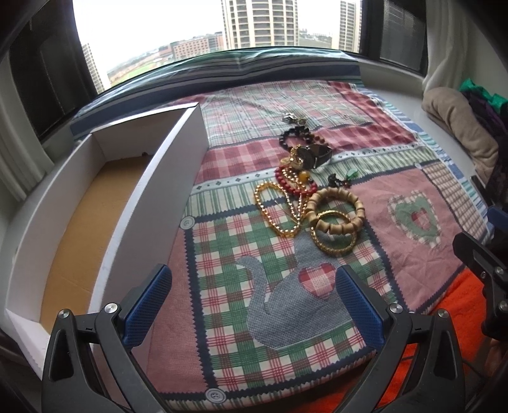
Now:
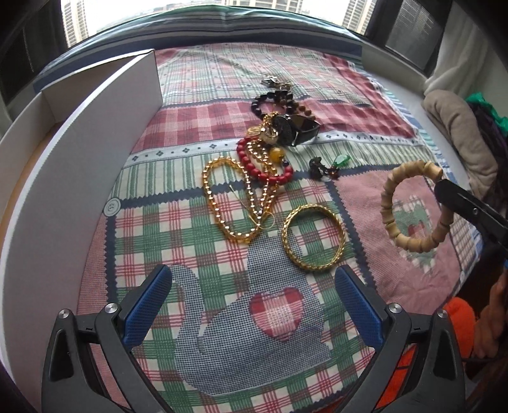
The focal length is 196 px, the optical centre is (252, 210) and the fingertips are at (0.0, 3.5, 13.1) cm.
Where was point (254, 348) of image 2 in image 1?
[304, 305]
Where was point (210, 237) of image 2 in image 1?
[266, 235]
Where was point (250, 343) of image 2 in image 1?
[302, 302]
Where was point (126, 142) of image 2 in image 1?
[190, 176]
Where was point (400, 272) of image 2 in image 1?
[408, 248]
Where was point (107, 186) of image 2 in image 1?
[180, 208]
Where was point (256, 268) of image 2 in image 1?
[300, 251]
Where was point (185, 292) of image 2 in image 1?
[253, 273]
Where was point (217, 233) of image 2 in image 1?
[271, 232]
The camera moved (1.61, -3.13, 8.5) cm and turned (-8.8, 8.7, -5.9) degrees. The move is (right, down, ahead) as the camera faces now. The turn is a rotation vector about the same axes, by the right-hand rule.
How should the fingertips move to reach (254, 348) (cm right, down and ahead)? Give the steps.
Same point in image 1: (304, 305)
Lens distortion: too large to triangulate
Estimated depth ≈ 12.9 cm
Right of the camera ≈ 0.1 cm
Down from the camera ≈ 11.0 cm
From the fingertips = (right, down, depth) - fingertips = (0.1, 11.0, 12.9) - (0.0, 3.5, 13.1) = (0.1, 7.5, -0.2) cm
Would closing now pinch that exact spot? no
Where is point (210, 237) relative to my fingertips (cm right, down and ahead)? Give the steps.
Same point in image 1: (266, 235)
Lens distortion: small
With the camera's turn undone = (266, 235) rotated by (8.8, -8.7, 5.9) degrees = (235, 205)
Shift in y = 205 - 237 = -32 px
Pixels from centre = 205 - 210 = -5 px
Depth = (focal length * move down - pixels from centre * move ahead) / shift = (196 * (-3.13) - (-5) * 8.5) / (-32) = (-613.48 - (-42.5)) / (-32) = -570.98 / (-32) = 17.8 cm
Right of the camera = (x - centre x) * depth / focal length = (210 - 252) * 17.8 / 196 = -3.8 cm
Down from the camera = (y - centre y) * depth / focal length = (237 - 210) * 17.8 / 196 = 2.5 cm
From the fingertips = (right, down, depth) - fingertips = (-3.8, 2.5, 17.8) - (0.0, 3.5, 13.1) = (-3.8, -1.0, 4.7) cm
Would closing now pinch that exact spot? no
